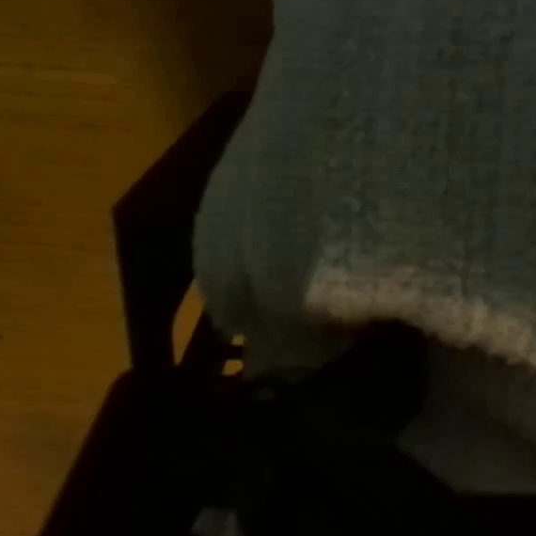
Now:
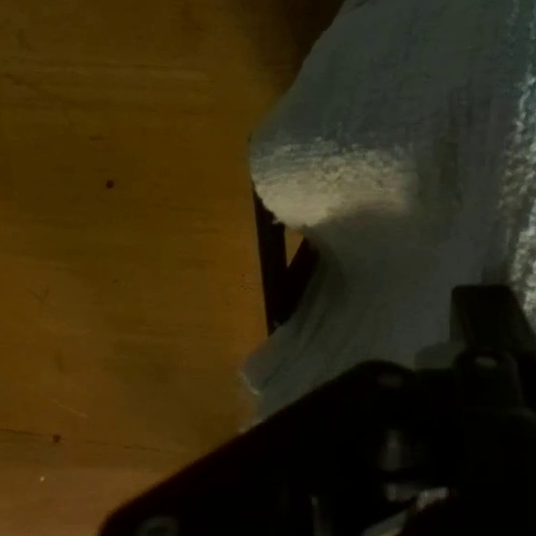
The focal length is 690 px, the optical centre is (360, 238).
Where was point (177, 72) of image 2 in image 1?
[75, 74]
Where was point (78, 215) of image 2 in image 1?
out of view
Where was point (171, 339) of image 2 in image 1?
[73, 406]
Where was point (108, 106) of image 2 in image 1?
out of view
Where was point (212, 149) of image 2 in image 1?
[125, 173]
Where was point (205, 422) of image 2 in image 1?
hidden
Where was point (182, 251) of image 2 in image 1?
[86, 300]
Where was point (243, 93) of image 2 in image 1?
[164, 103]
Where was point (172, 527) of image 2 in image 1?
on the gripper
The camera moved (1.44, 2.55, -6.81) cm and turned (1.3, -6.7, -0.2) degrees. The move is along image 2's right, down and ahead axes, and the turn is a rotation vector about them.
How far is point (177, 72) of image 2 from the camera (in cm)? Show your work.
In image 1: (75, 74)
Lens distortion: small
Corrected for the turn = (75, 74) rotated by (-1.3, 6.7, 0.2) degrees = (167, 96)
Shift in y = 96 − 72 = 24 px
Pixels from centre = 96 − 238 = -142 px
Depth = (focal length × move down − pixels from centre × move ahead) ÷ shift = (690 × 2.55 − (-142) × (-6.81)) ÷ 24 = (1759.5 − 967.02) ÷ 24 = 792.48 ÷ 24 = 33.0 cm
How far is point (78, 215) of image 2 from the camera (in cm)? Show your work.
In image 1: out of view, so can't triangulate
Estimated depth ≈ 36.7 cm
